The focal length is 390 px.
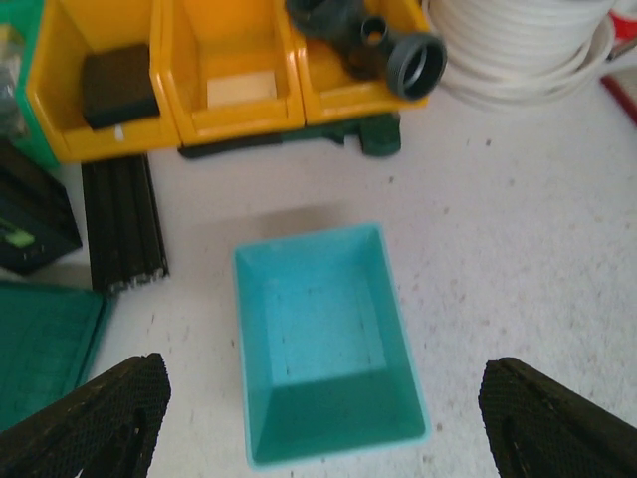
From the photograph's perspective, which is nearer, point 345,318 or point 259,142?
point 345,318

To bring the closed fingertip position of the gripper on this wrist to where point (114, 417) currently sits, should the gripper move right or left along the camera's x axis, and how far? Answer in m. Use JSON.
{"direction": "left", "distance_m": 0.042}

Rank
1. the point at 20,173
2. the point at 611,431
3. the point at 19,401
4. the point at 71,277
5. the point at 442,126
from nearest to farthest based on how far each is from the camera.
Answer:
the point at 611,431
the point at 19,401
the point at 20,173
the point at 71,277
the point at 442,126

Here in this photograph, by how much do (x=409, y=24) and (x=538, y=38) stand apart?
0.114 m

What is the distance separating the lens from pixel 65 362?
0.920ft

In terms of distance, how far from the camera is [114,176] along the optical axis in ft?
1.219

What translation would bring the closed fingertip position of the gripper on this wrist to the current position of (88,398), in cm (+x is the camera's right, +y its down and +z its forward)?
(-4.3, -0.6, -2.7)

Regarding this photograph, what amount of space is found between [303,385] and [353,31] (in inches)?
12.02

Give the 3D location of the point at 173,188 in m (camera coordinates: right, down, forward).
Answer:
(-0.149, -0.054, 0.381)

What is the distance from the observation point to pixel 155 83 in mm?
339

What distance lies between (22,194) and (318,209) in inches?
9.52

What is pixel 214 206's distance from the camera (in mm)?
371

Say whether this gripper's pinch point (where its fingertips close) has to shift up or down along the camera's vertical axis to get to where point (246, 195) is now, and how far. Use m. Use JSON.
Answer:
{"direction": "up", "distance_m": 0.080}

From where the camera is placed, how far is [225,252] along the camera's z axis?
0.351m

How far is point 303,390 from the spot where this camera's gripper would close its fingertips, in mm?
219

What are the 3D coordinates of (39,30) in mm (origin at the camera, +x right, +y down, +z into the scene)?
(-273, -204, 368)

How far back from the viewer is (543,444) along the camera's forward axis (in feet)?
0.247

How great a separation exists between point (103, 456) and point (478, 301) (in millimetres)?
300

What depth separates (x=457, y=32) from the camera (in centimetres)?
35.4

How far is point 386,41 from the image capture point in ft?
1.069

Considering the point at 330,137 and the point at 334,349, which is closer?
the point at 334,349

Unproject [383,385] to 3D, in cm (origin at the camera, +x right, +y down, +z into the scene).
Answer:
(4.5, 10.9, 29.7)

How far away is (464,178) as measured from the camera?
0.368 metres

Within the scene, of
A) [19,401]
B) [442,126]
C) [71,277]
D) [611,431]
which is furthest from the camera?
[442,126]

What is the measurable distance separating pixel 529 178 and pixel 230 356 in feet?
1.029

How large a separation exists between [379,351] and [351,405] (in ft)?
0.152

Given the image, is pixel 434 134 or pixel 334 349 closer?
pixel 334 349
